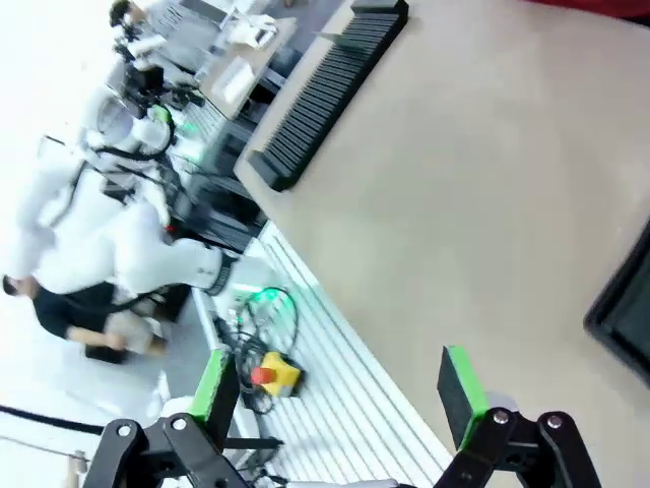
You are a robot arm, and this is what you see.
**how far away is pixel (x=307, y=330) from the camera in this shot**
82 cm

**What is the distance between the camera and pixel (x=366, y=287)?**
52 cm

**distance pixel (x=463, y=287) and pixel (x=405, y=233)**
12 cm

